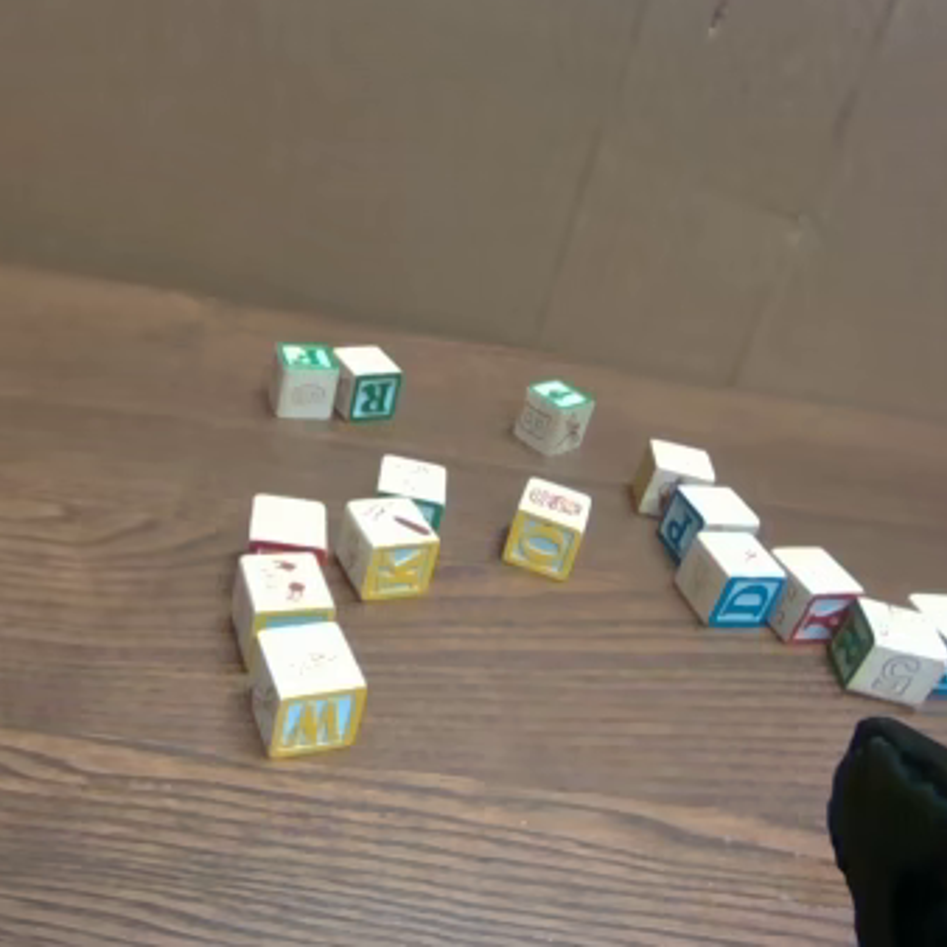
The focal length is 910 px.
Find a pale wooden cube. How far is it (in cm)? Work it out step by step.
Position in the image: (309, 690)
Edges: (300, 625), (316, 753)
Apparent size = √((316 − 300)² + (753 − 625)²) = 129 px
True size ≈ 4.2 cm
Depth = focal length × true size ÷ apparent size = 910 × 4.2 ÷ 129 = 29.6 cm
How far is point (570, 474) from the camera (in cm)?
49.2
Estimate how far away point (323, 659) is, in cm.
29.9
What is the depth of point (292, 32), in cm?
54.3
